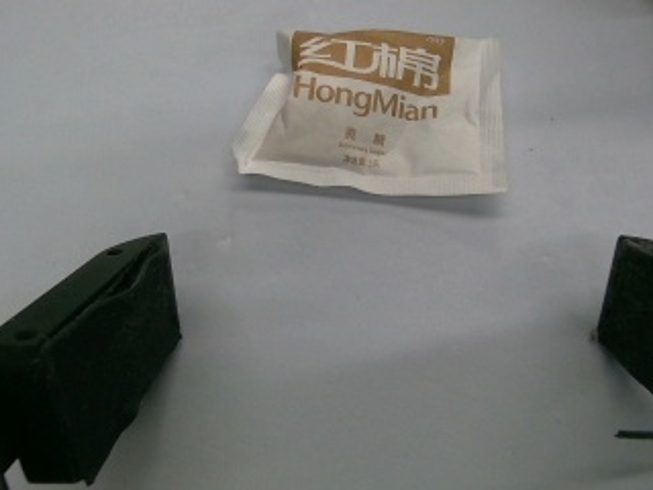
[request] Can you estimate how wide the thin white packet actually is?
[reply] 4 cm.
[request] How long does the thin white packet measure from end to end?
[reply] 6 cm.
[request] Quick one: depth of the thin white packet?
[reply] 11 cm.
